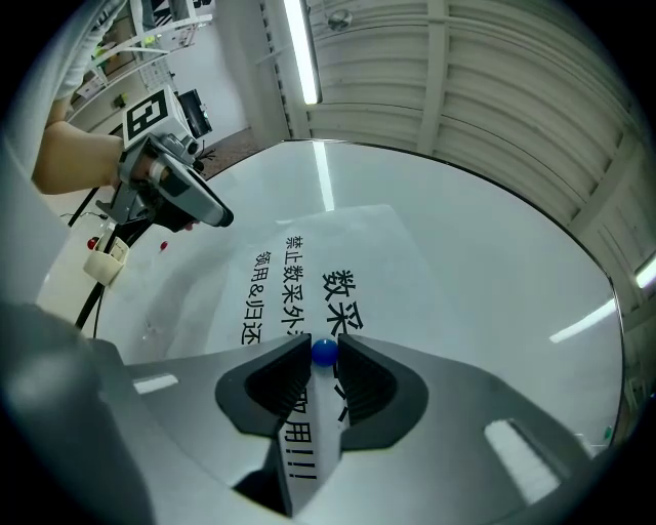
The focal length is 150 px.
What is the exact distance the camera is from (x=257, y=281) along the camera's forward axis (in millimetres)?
145

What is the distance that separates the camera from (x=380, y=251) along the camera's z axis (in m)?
0.144

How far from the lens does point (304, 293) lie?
136 millimetres

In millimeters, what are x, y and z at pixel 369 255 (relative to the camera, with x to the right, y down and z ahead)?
(39, -6, 143)

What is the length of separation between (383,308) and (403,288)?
0.024 m

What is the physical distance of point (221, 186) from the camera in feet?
1.078

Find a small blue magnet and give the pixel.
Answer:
[322, 353]

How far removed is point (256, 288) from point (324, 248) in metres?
0.079

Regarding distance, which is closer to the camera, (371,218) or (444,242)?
(444,242)

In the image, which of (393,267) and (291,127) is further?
(291,127)

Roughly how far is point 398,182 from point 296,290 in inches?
8.67

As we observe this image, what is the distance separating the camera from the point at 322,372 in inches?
3.60

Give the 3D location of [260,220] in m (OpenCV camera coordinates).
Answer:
(-0.094, -0.057, 0.203)

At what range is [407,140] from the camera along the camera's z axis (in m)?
1.068

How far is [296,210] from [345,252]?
10.1cm

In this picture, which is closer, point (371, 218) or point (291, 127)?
point (371, 218)

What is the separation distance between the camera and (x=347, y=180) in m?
0.234

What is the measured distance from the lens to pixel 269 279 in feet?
0.478
